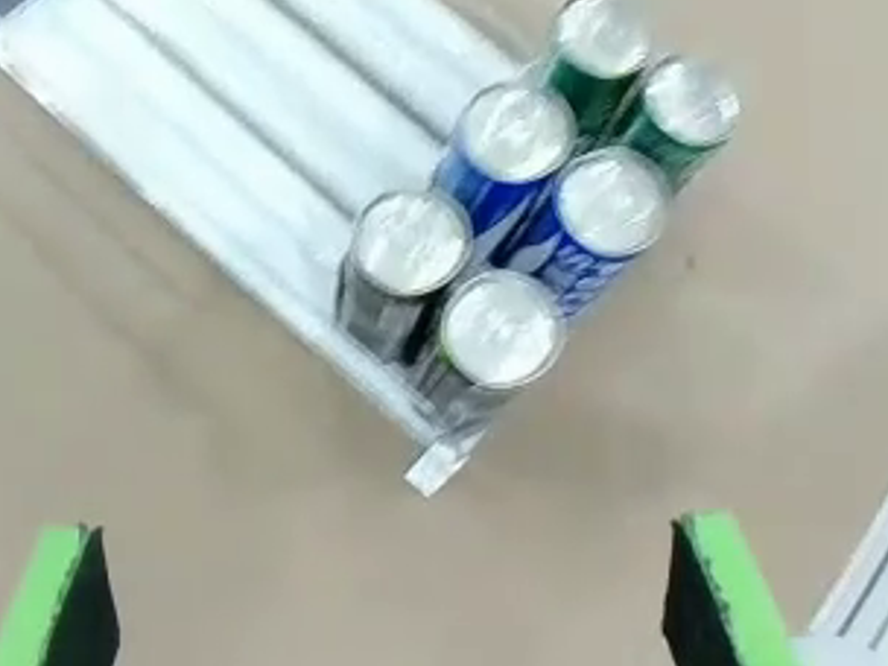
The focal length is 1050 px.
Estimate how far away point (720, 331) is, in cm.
60.5
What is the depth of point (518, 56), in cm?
65.5
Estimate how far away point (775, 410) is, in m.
0.592
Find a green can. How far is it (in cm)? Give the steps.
Pixel: (684, 115)
Edge pixels: (644, 86), (718, 148)
Span in pixels = √((718 − 644)² + (148 − 86)²) = 97 px
True span ≈ 4.6 cm
Distance from the camera = focal length × true span ÷ span in pixels = 1050 × 4.6 ÷ 97 = 49.8 cm
